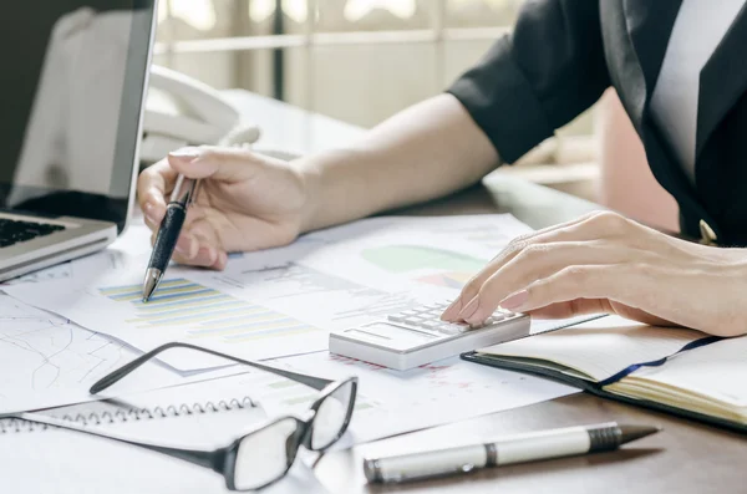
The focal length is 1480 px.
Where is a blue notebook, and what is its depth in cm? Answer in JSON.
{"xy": [639, 366], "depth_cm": 78.0}
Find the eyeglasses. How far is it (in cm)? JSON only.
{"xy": [262, 441], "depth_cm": 66.4}
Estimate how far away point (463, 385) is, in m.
0.79
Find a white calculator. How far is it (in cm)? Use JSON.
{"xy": [425, 337], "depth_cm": 83.3}
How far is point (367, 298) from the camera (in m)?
0.96
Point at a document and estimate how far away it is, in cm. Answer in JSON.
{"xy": [416, 392], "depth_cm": 77.8}
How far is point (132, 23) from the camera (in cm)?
108.2
